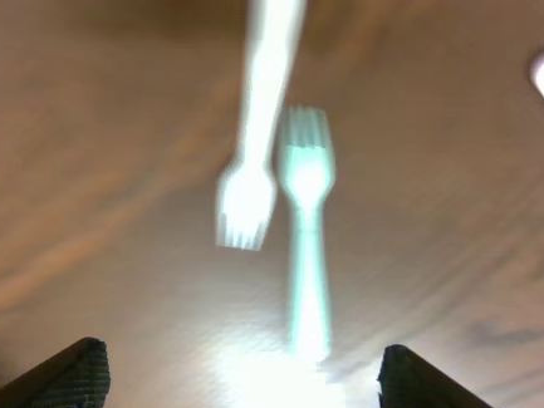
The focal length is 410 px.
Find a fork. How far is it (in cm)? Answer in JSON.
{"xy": [308, 156], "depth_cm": 24.4}
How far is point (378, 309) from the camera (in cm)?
25.9
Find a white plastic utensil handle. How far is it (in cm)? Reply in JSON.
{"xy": [272, 33], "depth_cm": 23.2}
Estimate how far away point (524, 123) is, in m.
0.236
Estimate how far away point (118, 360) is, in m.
0.273
